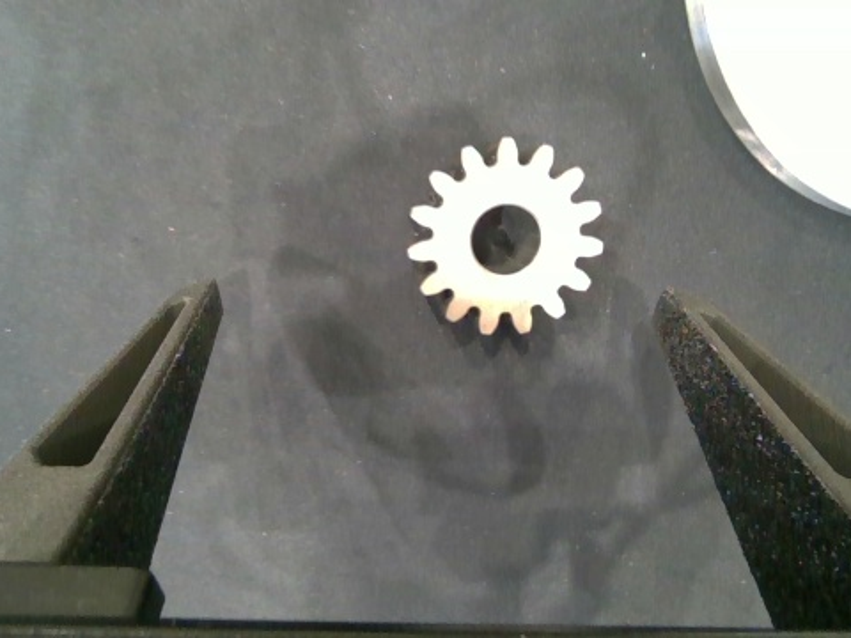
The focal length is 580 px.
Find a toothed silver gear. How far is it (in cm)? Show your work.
Pixel: (509, 183)
Opposite edges: (500, 141), (508, 312)
Span in the image = sqrt((508 - 500)^2 + (312 - 141)^2) = 171 px
Real span: about 3.8 cm
Distance from the camera = focal length * real span / span in the image = 580 * 3.8 / 171 = 12.9 cm
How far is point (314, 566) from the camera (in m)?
0.168
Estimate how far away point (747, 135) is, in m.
0.139
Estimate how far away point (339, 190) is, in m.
0.143
